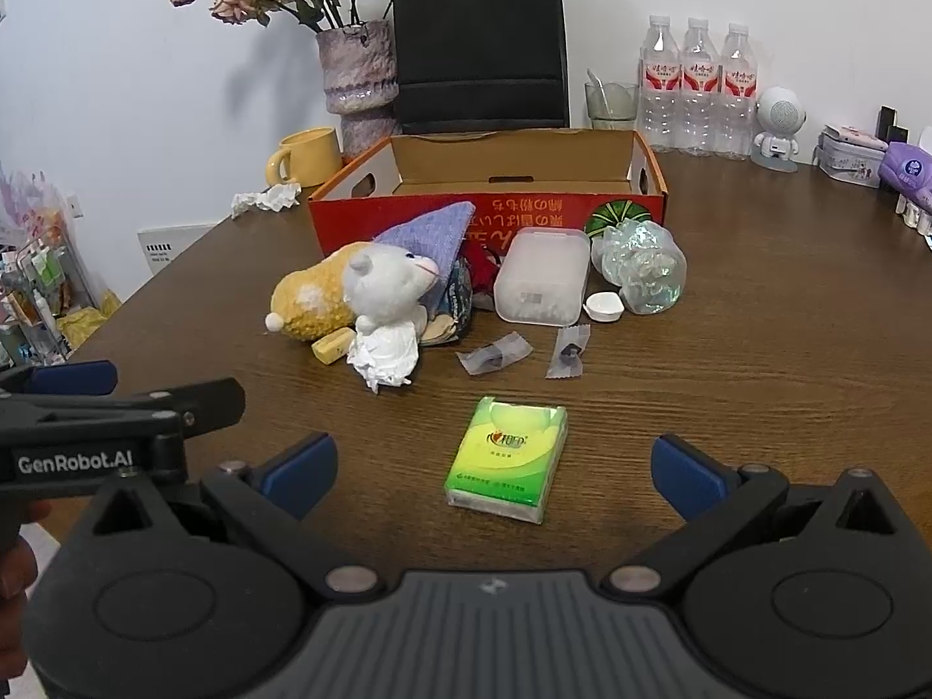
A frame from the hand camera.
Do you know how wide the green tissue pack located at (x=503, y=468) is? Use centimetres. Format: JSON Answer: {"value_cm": 5.1}
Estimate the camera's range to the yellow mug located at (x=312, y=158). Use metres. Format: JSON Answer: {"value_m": 0.680}
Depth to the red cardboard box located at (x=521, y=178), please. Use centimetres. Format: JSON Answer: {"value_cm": 61.8}
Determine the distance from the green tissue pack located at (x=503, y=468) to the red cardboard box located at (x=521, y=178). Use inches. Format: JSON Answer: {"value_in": 18.4}
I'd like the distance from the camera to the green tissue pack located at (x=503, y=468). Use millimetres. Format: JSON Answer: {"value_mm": 236}
